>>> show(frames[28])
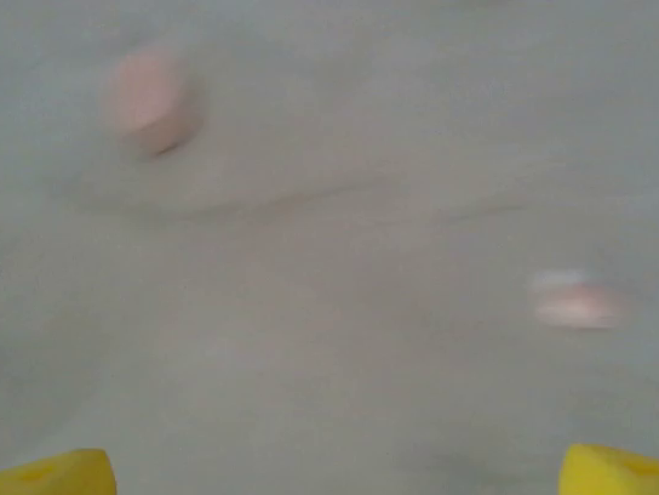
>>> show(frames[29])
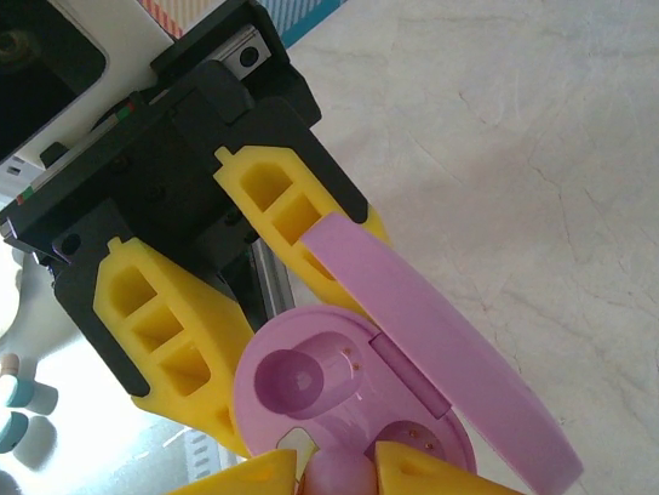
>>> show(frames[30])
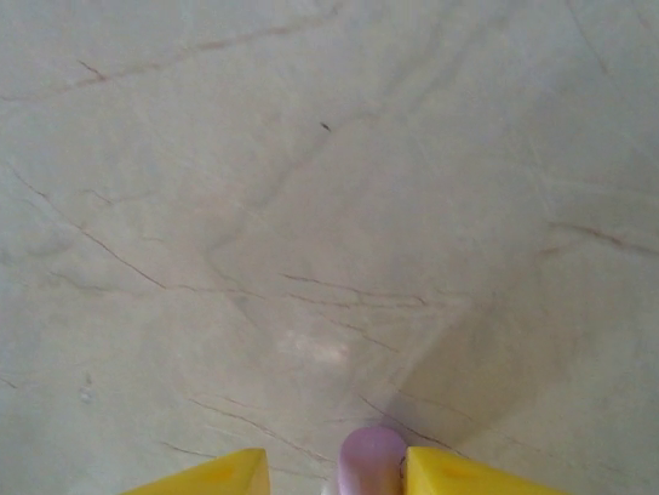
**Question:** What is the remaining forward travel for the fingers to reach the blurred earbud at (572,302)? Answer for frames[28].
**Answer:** 96 mm

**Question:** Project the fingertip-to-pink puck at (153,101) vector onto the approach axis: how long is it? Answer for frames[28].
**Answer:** 200 mm

